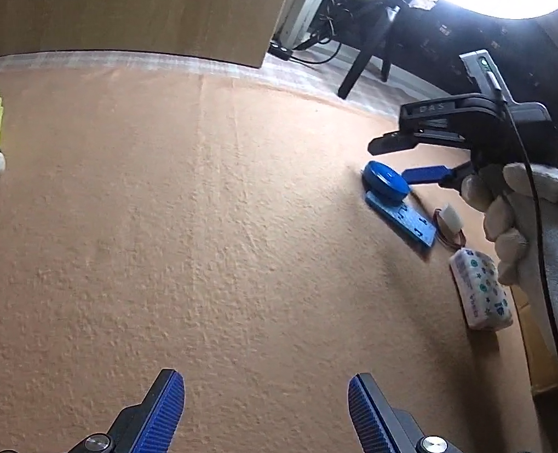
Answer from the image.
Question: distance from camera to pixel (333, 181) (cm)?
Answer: 30.4 centimeters

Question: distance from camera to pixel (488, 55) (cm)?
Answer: 23.0 centimeters

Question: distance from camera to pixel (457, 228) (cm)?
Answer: 33.2 centimeters

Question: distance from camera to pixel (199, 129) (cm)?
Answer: 28.4 centimeters

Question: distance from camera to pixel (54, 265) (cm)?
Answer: 17.0 centimeters

